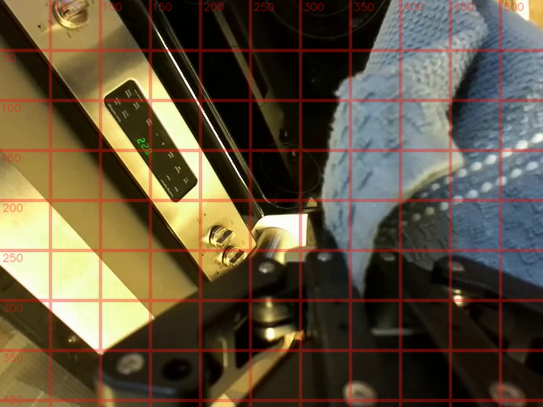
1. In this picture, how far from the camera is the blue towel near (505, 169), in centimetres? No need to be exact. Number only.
14
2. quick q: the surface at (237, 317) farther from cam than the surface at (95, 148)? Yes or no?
No
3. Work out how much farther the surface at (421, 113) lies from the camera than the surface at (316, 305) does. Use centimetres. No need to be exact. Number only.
4
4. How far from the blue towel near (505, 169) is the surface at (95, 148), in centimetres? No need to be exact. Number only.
74
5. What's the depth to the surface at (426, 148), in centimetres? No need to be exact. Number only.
13
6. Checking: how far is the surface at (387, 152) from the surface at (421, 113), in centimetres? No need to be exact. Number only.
2
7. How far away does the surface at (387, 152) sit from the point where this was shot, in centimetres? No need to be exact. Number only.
13
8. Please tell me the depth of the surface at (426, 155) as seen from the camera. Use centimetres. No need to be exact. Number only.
13
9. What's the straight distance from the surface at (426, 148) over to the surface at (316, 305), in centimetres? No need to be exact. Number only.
6
